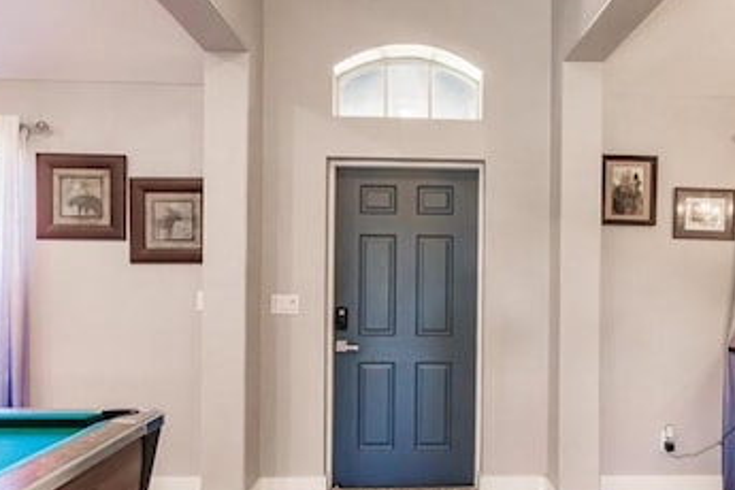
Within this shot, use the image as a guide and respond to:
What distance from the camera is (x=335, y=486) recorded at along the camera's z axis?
361 cm

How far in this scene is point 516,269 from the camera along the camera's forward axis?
11.4ft

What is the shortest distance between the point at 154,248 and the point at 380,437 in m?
1.72

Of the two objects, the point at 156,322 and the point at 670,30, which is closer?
the point at 670,30

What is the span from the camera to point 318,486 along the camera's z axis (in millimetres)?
3488

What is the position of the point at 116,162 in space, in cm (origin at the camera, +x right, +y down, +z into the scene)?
(-141, -46, 378)

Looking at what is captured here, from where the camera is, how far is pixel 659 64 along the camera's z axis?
3.39 metres

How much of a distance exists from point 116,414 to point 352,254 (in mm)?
1724

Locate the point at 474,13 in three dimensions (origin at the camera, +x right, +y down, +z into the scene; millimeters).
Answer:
(639, -1333, 3577)

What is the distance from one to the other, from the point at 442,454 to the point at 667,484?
1.35 metres

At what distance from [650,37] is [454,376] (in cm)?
220

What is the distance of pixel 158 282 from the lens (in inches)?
148

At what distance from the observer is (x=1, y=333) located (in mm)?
3648

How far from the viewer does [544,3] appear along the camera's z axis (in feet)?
11.6

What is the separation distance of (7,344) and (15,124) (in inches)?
48.0

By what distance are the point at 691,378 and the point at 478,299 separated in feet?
4.49

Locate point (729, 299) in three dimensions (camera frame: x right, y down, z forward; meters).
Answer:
(2.19, 0.33, 3.42)

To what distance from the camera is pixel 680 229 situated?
346cm

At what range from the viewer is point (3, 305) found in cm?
367
